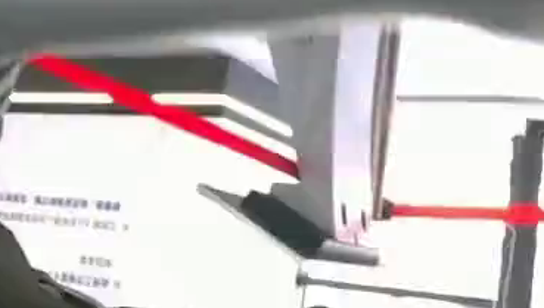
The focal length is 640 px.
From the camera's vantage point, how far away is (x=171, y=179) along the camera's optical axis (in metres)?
3.464

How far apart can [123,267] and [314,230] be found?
92.01 inches

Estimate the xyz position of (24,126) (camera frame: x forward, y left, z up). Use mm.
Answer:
(3906, 1329, 142)

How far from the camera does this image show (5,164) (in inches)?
153.66

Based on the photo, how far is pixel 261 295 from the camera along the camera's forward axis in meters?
3.298

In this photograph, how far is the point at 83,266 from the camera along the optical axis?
3569 mm

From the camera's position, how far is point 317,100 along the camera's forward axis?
1.420 meters

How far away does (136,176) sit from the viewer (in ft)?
11.635

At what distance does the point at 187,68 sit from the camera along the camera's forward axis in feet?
11.392

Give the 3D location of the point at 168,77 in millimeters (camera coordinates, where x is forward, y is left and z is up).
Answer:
(3501, 503, 386)

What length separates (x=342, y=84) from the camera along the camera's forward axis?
4.675ft

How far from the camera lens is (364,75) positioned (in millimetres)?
1521

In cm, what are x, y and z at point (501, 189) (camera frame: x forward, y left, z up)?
(344.0, -129.5, -19.4)

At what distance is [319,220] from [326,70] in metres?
0.332

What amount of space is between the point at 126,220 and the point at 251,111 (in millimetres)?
860

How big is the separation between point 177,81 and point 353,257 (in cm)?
226.5
